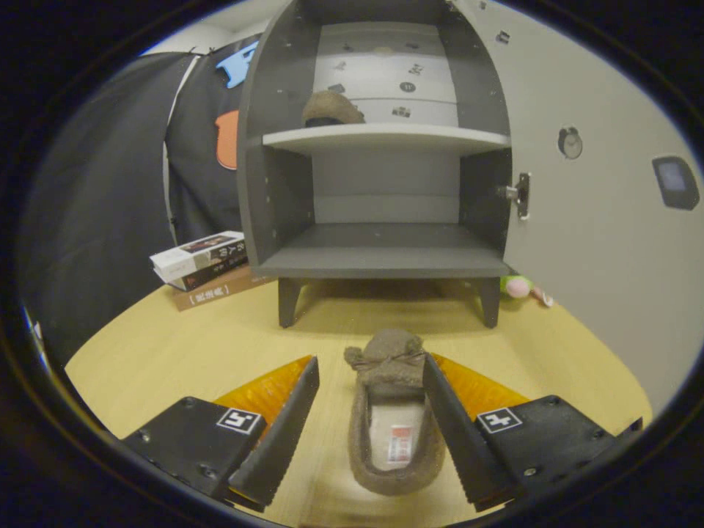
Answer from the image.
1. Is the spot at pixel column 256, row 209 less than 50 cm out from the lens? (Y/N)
Y
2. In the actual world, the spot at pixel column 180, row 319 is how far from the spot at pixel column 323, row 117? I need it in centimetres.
51.1 cm
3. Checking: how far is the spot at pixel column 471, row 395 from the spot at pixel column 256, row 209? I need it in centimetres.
32.7 cm
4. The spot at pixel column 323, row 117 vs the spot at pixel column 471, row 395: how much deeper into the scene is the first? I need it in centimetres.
18.5 cm
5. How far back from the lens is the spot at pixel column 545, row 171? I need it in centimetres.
16.6 cm
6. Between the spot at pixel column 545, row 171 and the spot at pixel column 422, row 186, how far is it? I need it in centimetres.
35.7 cm
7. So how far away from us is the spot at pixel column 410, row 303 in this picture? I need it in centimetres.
42.7 cm
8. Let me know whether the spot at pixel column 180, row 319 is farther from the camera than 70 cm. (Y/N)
N
